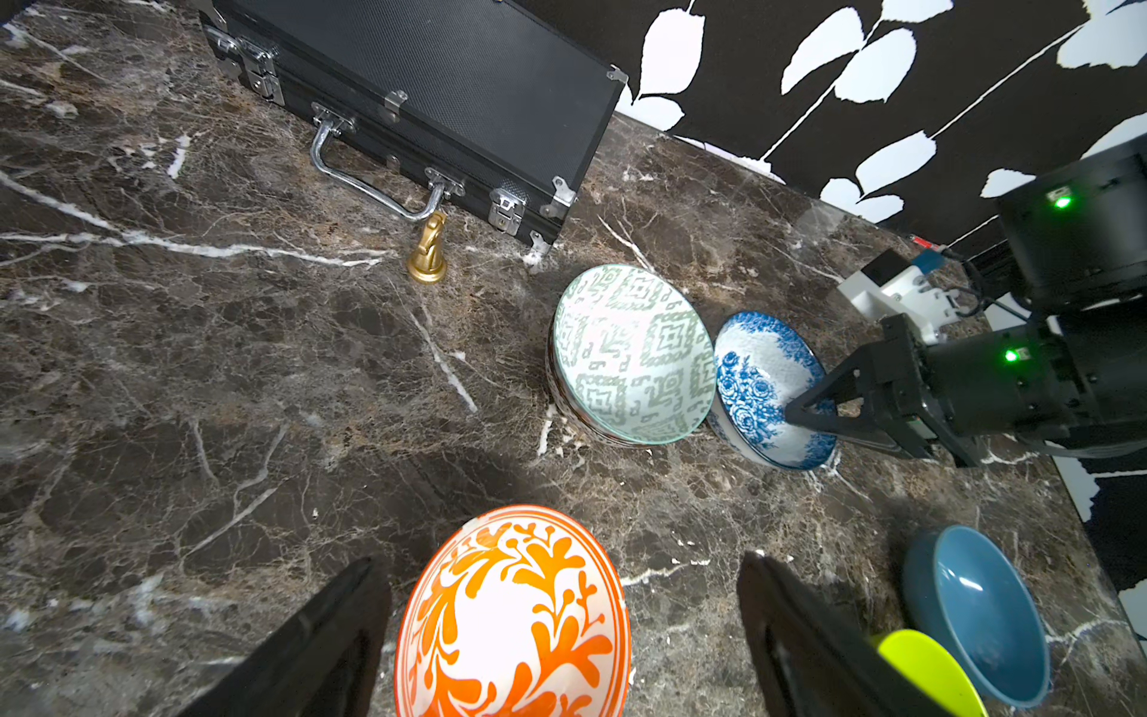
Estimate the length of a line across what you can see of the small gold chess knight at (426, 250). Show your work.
Actual span ~ 4.6 cm
Edges: (426, 221), (426, 283)
Apparent span = 283 - 221 = 62 px
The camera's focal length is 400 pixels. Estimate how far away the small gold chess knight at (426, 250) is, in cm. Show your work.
Depth = focal length * actual span / apparent span = 400 * 4.6 / 62 = 29.7 cm
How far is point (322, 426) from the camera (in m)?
0.25
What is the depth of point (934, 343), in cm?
25.8
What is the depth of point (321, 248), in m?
0.29
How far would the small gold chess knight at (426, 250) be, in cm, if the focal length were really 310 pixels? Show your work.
Depth = focal length * actual span / apparent span = 310 * 4.6 / 62 = 23.0 cm
